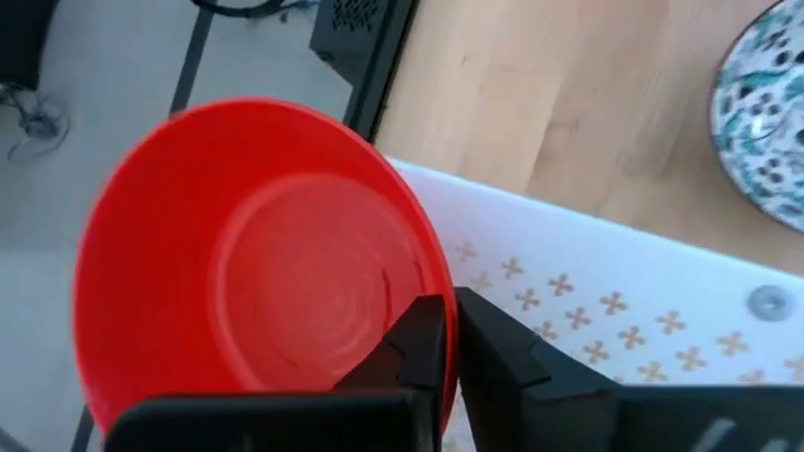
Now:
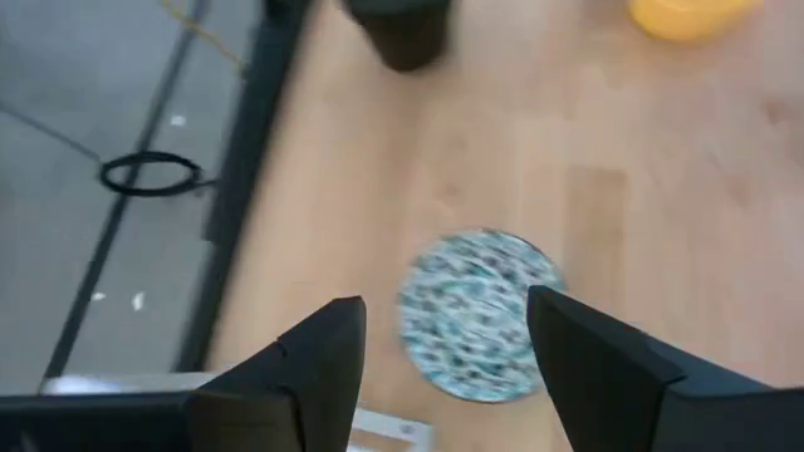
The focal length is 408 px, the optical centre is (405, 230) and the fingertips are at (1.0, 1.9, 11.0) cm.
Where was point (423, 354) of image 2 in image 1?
[764, 171]
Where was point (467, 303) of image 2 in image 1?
out of view
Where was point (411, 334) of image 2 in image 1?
[727, 135]
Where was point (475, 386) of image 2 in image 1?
out of view
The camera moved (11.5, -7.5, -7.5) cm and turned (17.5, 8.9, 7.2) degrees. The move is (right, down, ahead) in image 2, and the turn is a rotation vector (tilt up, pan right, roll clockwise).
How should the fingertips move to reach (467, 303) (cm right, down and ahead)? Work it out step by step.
In image 1: out of view, so can't triangulate
Depth ≈ 31.5 cm
Right of the camera = (x - centre x) * depth / focal length = (467 - 405) * 31.5 / 408 = 4.8 cm
Down from the camera = (y - centre y) * depth / focal length = (303 - 230) * 31.5 / 408 = 5.6 cm
From the fingertips = (right, down, depth) - fingertips = (4.8, 5.6, 31.5) - (1.0, 1.9, 11.0) = (3.8, 3.7, 20.5) cm
Between the fingers? no
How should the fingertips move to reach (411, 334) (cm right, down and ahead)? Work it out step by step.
In image 1: (727, 135)
Lens distortion: small
Without the rotation = (727, 135) rotated by (-17.5, -8.9, -7.2) degrees = (621, 233)
Parallax in x = 621 - 411 = 210 px
Pixels from centre = 621 - 405 = 216 px
Depth = (focal length * move right - pixels from centre * move ahead) / parallax = (408 * 11.5 - 216 * (-7.5)) / 210 = (4692 - (-1620)) / 210 = 6312 / 210 = 30.1 cm
Right of the camera = (x - centre x) * depth / focal length = (411 - 405) * 30.1 / 408 = 0.4 cm
Down from the camera = (y - centre y) * depth / focal length = (334 - 230) * 30.1 / 408 = 7.7 cm
From the fingertips = (right, down, depth) - fingertips = (0.4, 7.7, 30.1) - (1.0, 1.9, 11.0) = (-0.6, 5.8, 19.1) cm
Between the fingers? no
